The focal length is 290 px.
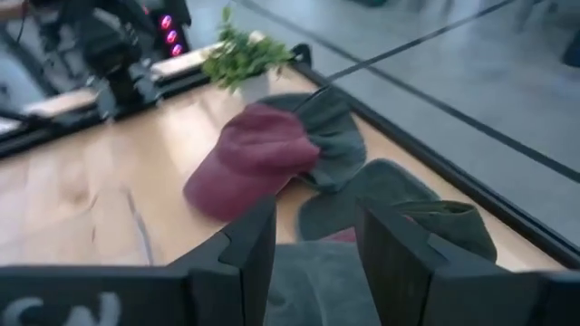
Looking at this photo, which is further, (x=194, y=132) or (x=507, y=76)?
(x=507, y=76)

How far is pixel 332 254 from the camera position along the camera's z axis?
0.964ft

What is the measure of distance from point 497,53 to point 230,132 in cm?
267.9

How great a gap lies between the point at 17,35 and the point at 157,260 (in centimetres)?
176.5

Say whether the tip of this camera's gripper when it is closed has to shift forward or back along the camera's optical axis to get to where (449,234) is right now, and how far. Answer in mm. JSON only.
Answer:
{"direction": "forward", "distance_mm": 207}

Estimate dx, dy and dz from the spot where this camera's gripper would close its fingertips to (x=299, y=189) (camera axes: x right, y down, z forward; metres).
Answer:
(0.006, 0.024, 0.343)

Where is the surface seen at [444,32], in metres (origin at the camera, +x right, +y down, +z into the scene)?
(1.421, -1.184, 2.652)

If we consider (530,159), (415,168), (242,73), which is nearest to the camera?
(415,168)

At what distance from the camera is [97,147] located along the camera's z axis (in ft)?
1.86

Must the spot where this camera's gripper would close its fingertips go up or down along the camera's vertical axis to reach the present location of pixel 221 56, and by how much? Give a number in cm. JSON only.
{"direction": "up", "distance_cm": 21.2}

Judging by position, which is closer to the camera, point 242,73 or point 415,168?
point 415,168

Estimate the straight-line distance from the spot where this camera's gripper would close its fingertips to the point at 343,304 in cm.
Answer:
18.4

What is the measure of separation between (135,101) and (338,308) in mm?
588

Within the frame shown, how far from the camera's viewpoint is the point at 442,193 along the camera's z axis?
422 millimetres

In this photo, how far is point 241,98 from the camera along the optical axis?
592 mm

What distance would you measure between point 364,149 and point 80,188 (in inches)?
18.89

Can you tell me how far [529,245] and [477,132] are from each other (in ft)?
5.29

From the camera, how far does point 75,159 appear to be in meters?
0.55

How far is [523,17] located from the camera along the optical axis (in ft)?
8.37

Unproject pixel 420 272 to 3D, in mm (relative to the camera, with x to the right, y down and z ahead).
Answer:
(29, 24, 64)

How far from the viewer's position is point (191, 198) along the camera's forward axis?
42.8 cm

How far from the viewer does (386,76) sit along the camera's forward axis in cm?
223.0

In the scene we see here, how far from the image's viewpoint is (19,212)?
469 mm

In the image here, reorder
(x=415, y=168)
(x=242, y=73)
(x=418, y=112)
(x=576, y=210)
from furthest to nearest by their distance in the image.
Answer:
(x=418, y=112) > (x=576, y=210) > (x=242, y=73) > (x=415, y=168)

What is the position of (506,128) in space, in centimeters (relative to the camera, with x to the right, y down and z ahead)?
(129.0, -20.0, 172.3)

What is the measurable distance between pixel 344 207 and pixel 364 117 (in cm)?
21.1
